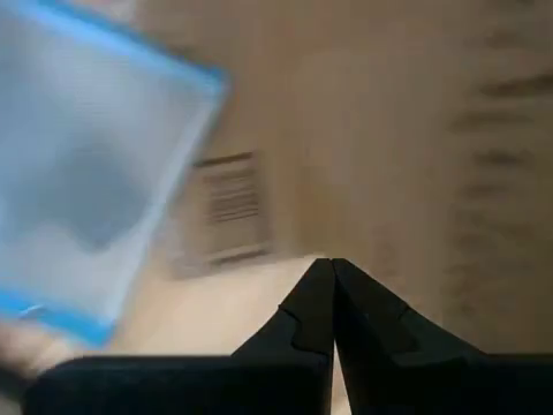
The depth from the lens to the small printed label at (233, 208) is 31.2cm.
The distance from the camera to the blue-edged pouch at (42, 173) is 27.6cm.
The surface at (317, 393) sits 3.5cm from the camera.
